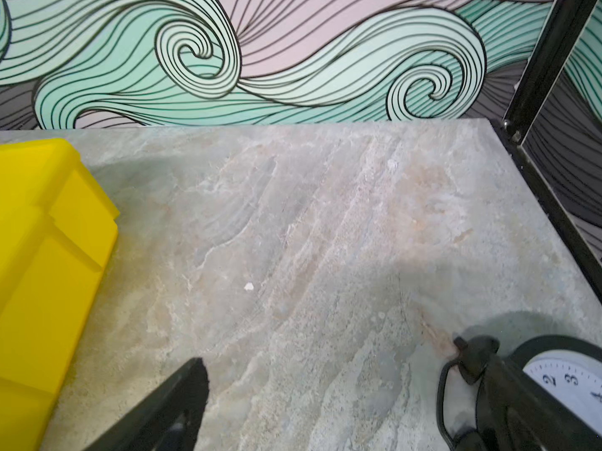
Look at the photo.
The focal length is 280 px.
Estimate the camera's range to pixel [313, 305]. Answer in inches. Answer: About 10.0 inches
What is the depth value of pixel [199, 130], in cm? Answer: About 43.8 centimeters
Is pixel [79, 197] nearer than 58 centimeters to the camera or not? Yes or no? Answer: Yes
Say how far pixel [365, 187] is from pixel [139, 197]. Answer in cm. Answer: About 26.6 centimeters
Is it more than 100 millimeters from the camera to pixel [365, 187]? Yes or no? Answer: Yes
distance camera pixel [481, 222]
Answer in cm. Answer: About 27.9 centimeters
